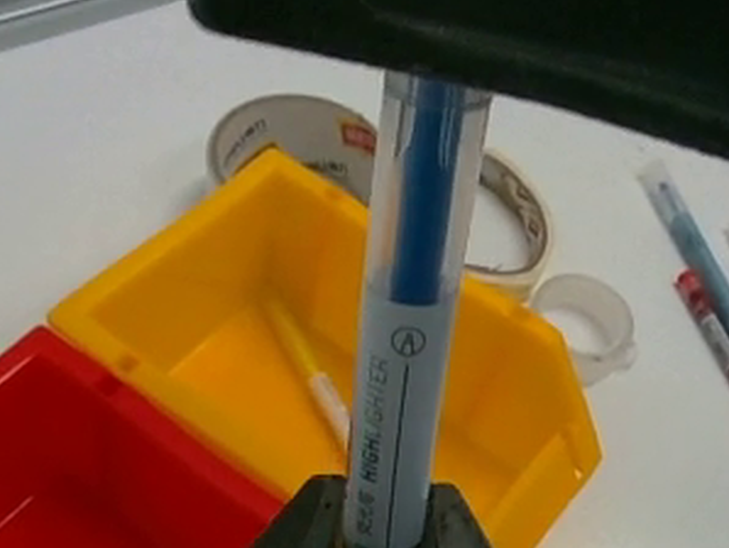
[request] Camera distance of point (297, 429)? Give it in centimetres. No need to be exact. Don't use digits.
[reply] Forty centimetres
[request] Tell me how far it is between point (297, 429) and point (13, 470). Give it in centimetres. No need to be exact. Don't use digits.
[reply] Eleven centimetres
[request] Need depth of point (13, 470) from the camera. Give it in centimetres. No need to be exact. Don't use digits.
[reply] Thirty-four centimetres
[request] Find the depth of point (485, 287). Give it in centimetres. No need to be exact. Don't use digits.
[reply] Thirty-six centimetres
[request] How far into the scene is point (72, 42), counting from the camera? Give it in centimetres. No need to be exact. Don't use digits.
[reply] Fifty-three centimetres
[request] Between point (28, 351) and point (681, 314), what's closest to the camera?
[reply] Point (28, 351)
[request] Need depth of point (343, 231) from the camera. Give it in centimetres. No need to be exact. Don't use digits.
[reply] Thirty-eight centimetres
